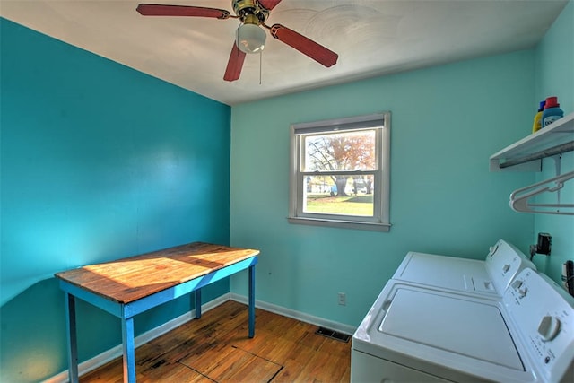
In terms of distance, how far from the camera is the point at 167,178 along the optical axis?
257cm

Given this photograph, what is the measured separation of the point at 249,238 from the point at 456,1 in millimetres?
2688

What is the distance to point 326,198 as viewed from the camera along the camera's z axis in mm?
2729

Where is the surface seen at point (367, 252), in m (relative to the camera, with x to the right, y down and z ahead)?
(0.74, 0.56, 2.43)

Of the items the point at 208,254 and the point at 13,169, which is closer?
the point at 13,169

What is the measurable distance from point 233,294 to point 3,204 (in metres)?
2.30

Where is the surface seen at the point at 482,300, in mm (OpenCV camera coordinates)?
(955, 536, 1290)

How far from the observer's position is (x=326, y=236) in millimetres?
2629

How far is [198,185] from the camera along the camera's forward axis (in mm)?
2893

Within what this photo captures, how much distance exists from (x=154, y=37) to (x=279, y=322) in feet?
8.85

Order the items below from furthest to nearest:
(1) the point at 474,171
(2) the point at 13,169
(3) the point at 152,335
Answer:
(3) the point at 152,335, (1) the point at 474,171, (2) the point at 13,169

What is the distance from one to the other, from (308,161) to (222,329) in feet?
6.23

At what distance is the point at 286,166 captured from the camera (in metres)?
2.88

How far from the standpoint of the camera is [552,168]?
1515mm

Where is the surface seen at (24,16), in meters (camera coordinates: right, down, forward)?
(-1.57, -1.05, 1.58)

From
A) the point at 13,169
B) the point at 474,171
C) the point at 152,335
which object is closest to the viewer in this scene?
the point at 13,169

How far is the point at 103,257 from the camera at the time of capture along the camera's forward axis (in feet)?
6.83

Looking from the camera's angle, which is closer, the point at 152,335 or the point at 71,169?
the point at 71,169

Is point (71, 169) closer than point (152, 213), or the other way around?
point (71, 169)

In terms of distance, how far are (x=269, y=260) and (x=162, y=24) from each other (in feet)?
7.64

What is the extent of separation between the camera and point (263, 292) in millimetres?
3025

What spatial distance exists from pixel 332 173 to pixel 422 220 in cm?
93

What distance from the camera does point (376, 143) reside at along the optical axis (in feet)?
8.09
